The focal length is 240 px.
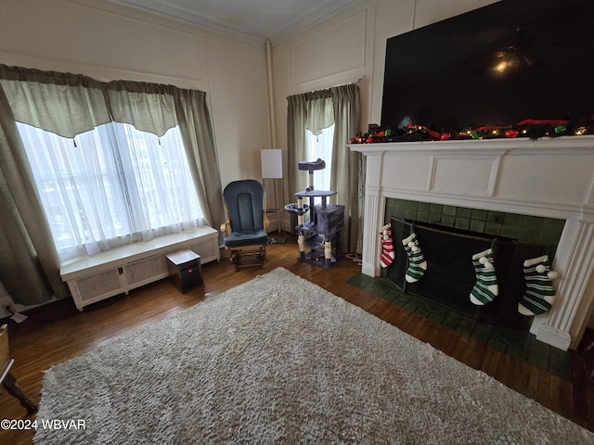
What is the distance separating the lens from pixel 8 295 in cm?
212

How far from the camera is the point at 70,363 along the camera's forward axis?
1672 mm

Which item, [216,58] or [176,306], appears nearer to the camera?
[176,306]

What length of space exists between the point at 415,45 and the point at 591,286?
225 cm

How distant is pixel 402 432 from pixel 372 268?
1553 millimetres

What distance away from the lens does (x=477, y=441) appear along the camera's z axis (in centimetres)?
117

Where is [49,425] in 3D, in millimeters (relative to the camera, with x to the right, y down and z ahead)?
(-1354, 1110, 1301)

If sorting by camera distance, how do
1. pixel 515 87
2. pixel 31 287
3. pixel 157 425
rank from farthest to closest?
1. pixel 31 287
2. pixel 515 87
3. pixel 157 425

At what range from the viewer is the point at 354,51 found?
2.66m

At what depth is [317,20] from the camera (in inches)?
113

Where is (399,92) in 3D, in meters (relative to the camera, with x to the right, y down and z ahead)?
(0.98, -1.24, 2.27)

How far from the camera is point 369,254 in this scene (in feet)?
8.62

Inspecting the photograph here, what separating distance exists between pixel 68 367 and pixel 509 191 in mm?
3343

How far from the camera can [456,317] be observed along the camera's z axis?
2.03 m

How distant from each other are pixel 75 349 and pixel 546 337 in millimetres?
3506

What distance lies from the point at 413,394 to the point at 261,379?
3.01ft

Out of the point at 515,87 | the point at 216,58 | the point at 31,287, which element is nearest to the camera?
the point at 515,87

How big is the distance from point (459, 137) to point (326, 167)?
167cm

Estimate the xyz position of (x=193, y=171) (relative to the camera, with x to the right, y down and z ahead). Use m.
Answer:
(-1.30, -0.65, 2.99)

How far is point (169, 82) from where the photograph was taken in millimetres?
2736

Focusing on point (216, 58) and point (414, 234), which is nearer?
point (414, 234)

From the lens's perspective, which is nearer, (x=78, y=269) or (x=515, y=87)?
(x=515, y=87)

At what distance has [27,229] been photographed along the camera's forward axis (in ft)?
6.82
